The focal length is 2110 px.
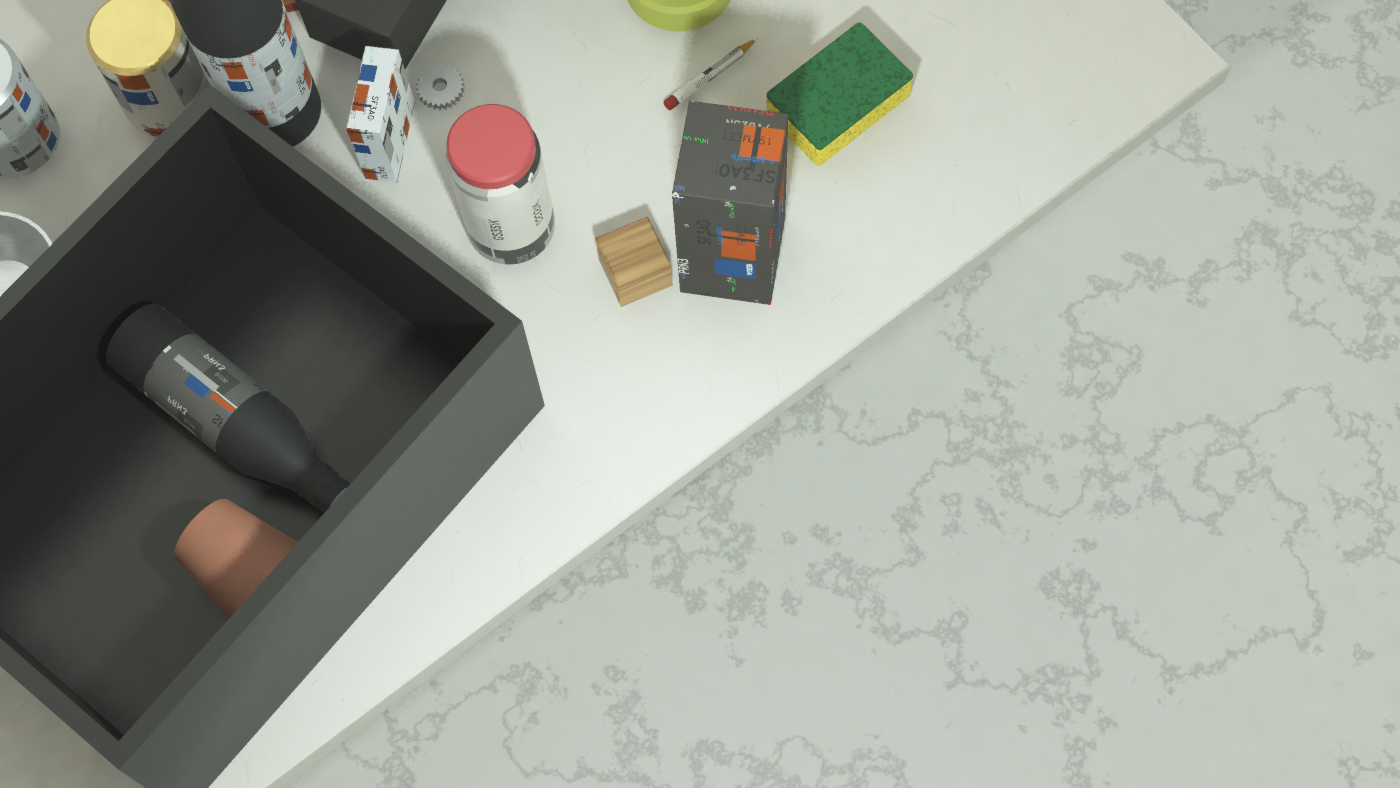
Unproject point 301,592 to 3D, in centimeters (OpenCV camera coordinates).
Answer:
(-27.1, 13.5, 143.9)

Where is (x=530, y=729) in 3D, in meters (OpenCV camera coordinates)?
(-0.178, 0.353, 2.226)

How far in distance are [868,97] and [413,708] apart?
0.911 metres

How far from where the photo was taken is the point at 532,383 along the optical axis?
1569mm

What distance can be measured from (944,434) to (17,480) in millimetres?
1068

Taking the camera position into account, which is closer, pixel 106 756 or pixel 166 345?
pixel 106 756

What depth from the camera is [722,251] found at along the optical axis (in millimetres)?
1570

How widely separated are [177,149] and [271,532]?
11.24 inches

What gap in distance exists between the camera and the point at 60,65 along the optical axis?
174.2cm

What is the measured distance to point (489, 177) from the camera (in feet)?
5.029

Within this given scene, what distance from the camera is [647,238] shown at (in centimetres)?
162.5

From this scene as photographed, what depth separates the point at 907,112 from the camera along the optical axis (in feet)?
5.603

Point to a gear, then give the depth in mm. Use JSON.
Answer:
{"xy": [438, 77], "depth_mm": 1721}

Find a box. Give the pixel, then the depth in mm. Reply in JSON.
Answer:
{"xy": [730, 201], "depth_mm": 1489}

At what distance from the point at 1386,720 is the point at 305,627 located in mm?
1240

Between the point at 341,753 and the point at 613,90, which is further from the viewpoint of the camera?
the point at 341,753

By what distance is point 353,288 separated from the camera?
1662 millimetres

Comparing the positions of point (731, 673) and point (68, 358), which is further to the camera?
point (731, 673)

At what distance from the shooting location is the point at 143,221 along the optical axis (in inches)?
61.16
